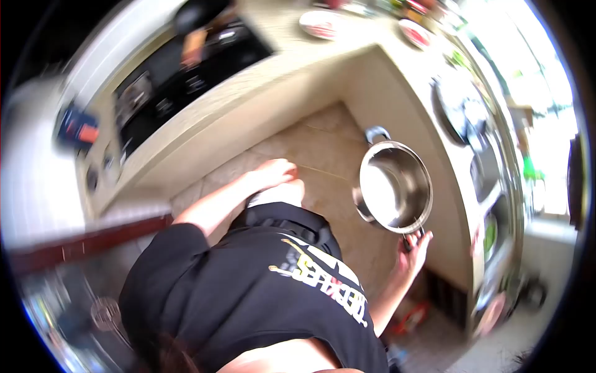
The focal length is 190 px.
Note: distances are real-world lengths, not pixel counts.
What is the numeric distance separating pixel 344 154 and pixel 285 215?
1091 millimetres

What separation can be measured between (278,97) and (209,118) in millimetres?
326

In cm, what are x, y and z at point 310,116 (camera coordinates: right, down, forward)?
(13.6, -45.5, 127.9)

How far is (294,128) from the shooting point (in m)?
1.330

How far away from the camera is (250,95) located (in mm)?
602

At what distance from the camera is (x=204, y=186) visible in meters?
1.434

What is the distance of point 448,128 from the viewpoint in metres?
0.531

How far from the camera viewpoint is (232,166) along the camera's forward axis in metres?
1.411

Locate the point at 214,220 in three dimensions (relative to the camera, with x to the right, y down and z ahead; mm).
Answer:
(-163, 80, 377)

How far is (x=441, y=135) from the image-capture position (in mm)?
543

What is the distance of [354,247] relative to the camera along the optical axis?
49.68 inches

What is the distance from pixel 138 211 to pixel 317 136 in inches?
53.48

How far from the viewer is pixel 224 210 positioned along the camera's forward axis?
392mm

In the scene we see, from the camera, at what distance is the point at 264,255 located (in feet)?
0.692

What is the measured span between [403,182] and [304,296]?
16.30 inches

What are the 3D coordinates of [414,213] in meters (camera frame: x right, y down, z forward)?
(0.329, 0.082, 0.432)
